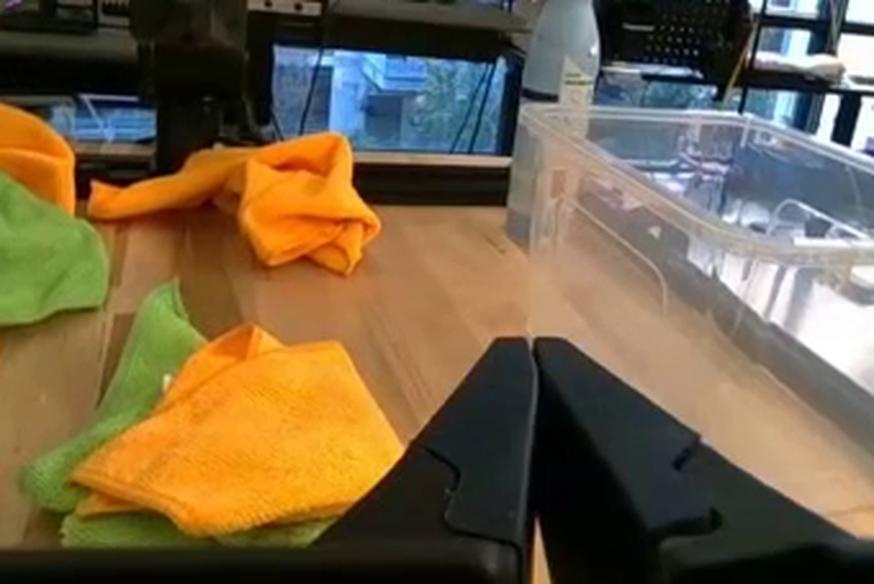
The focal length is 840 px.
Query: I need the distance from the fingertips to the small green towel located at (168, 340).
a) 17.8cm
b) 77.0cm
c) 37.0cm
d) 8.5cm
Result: c)
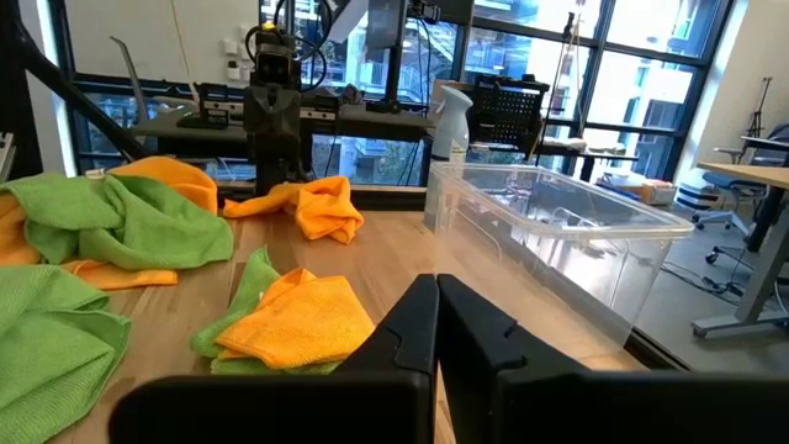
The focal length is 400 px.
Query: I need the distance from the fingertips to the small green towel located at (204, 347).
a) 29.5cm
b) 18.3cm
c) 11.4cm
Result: a)
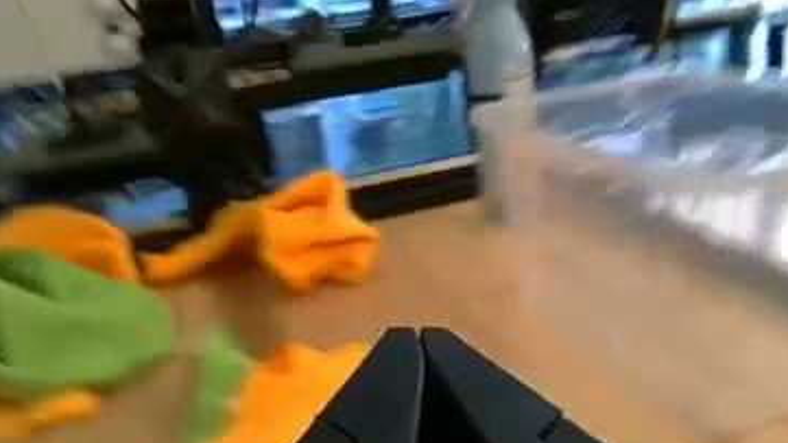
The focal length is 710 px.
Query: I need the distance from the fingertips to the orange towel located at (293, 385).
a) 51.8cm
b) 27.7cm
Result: b)
